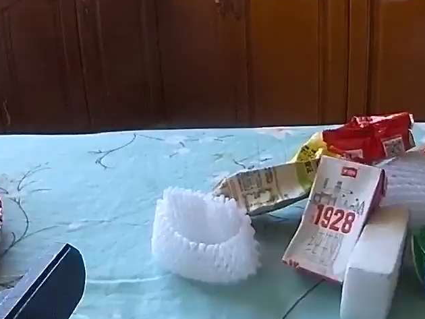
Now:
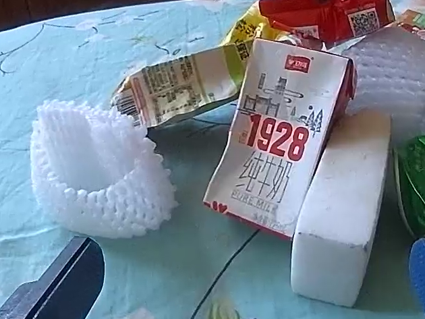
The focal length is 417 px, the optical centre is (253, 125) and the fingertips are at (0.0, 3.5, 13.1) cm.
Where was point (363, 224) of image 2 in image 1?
[391, 265]
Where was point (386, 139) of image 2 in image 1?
[405, 222]
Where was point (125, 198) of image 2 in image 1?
[232, 252]
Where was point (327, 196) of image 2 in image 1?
[367, 250]
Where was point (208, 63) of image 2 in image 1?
[284, 174]
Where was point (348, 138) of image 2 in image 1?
[381, 219]
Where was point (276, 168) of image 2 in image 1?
[333, 239]
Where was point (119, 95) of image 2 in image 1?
[218, 191]
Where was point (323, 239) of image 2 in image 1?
[365, 272]
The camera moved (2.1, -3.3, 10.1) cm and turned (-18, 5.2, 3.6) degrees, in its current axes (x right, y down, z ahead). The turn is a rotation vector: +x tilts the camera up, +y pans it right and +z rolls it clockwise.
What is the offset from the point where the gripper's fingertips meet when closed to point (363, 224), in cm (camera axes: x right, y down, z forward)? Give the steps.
Same point in image 1: (391, 265)
Lens distortion: too large to triangulate
Estimated depth ≈ 14.4 cm
Right of the camera ≈ 4.0 cm
Down from the camera ≈ 3.6 cm
From the fingertips = (right, down, depth) − fingertips = (4.0, 3.6, 14.4) − (0.0, 3.5, 13.1) = (4.0, 0.1, 1.3) cm
Between the fingers? maybe
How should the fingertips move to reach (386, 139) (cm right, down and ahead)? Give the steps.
Same point in image 1: (405, 222)
Lens distortion: too large to triangulate
Estimated depth ≈ 17.8 cm
Right of the camera ≈ 5.9 cm
Down from the camera ≈ 0.7 cm
From the fingertips = (right, down, depth) − fingertips = (5.9, 0.7, 17.8) − (0.0, 3.5, 13.1) = (5.9, -2.8, 4.7) cm
Between the fingers? no
